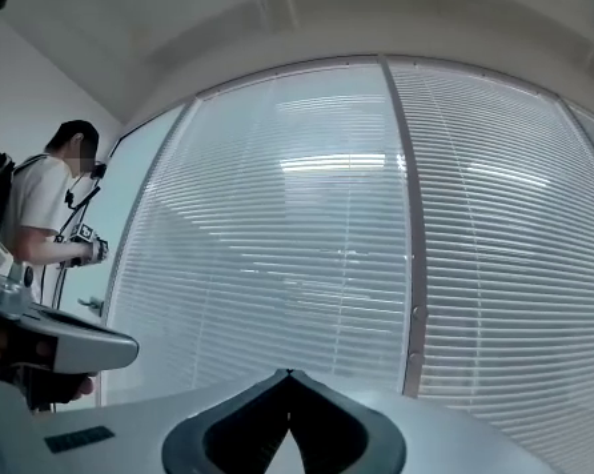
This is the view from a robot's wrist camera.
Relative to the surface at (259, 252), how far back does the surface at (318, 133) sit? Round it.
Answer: 12 cm
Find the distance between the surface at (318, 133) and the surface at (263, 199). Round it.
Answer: 29 cm
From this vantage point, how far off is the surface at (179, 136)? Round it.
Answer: 89 cm
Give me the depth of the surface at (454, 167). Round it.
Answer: 47 cm
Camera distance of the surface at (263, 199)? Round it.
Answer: 58 cm
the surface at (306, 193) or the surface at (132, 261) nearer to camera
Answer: the surface at (306, 193)
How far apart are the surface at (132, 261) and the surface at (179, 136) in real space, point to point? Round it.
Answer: 65 cm
